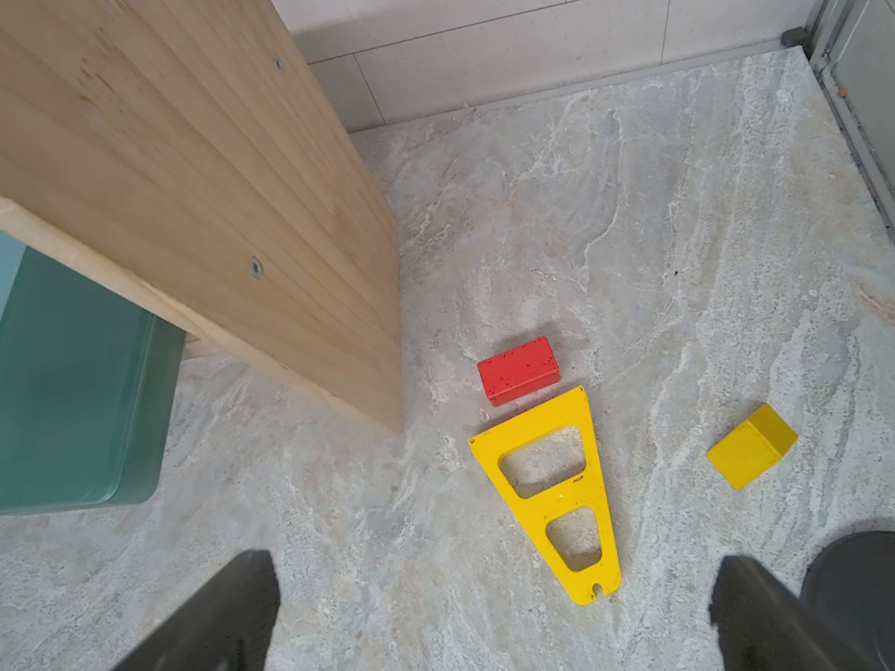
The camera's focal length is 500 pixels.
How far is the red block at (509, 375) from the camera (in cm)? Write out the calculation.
Physical size ~ 5.9 cm
Endpoints: (483, 386), (555, 357)
Size in the image = sqrt((555 - 483)**2 + (386 - 357)**2) = 78 px
Depth = focal length * physical size / size in the image = 500 * 5.9 / 78 = 37.8 cm
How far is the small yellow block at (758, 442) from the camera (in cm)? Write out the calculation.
Physical size ~ 5.6 cm
Endpoints: (722, 474), (784, 421)
Size in the image = sqrt((784 - 722)**2 + (474 - 421)**2) = 82 px
Depth = focal length * physical size / size in the image = 500 * 5.6 / 82 = 34.1 cm
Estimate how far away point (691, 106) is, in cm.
48.9
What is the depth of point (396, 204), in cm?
50.5
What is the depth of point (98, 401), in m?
0.191
